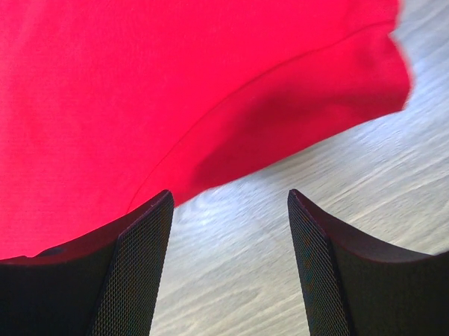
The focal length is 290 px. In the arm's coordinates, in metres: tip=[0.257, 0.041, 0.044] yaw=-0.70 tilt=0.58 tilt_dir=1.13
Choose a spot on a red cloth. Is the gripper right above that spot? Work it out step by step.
Red cloth: at (143, 86)
Spot straight below the gripper: (239, 174)
Gap right in the picture ≈ -0.055 m
Gap up in the picture ≈ 0.053 m
Picture right, in the arm's axes = (cos(yaw), sin(yaw)) = (cos(-0.70), sin(-0.70)) = (0.765, -0.644)
Picture up, in the arm's axes = (-sin(yaw), cos(yaw)) = (0.644, 0.765)
Move = gap right × picture right + gap up × picture up = -0.055 × (0.765, -0.644) + 0.053 × (0.644, 0.765) = (-0.008, 0.076) m
Goal = tip + move = (0.257, 0.041) + (-0.008, 0.076) = (0.249, 0.117) m
Distance to move = √((-0.008)² + 0.076²) = 0.076 m
Lined up (within 0.02 m)? 0.076 ≥ 0.02, so no
